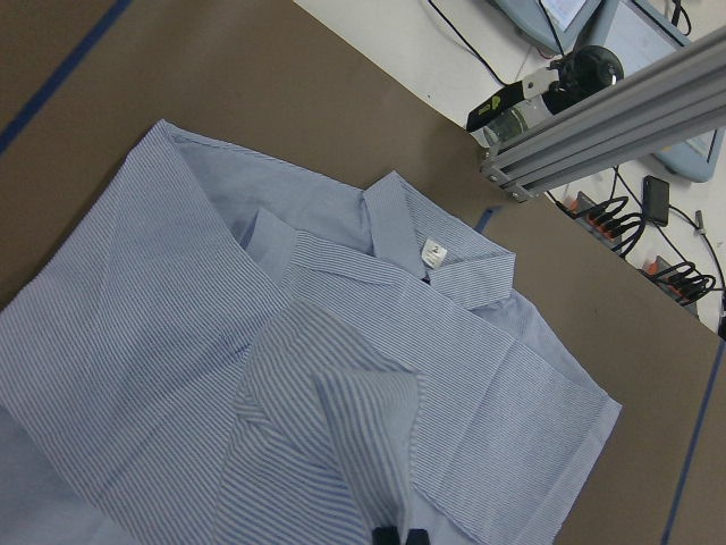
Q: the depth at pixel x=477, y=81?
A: 72.5 cm.
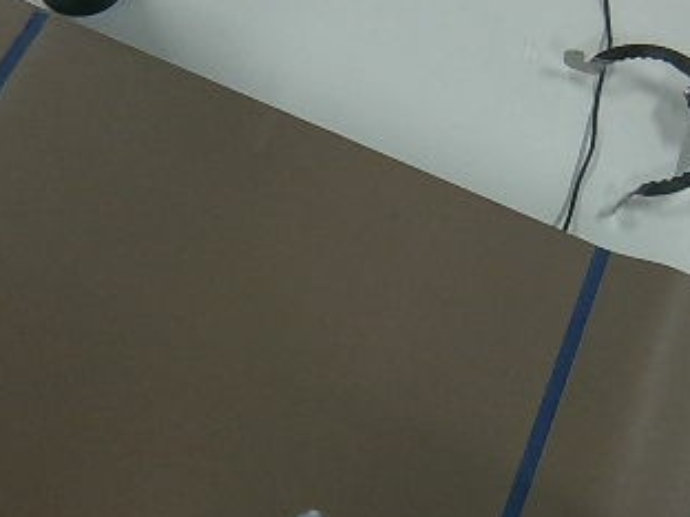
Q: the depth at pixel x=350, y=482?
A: 58.9 cm.
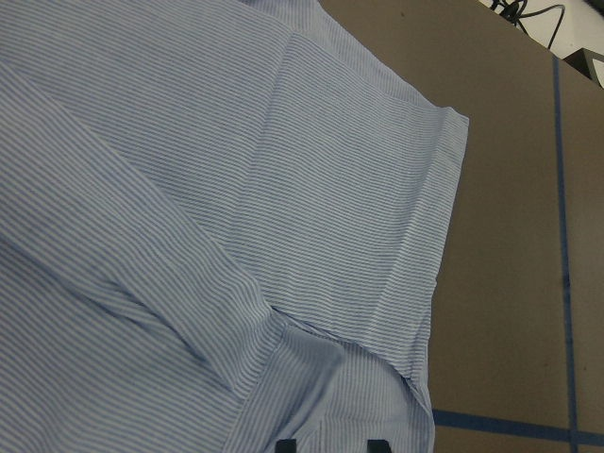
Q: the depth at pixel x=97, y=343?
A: 20.5 cm.
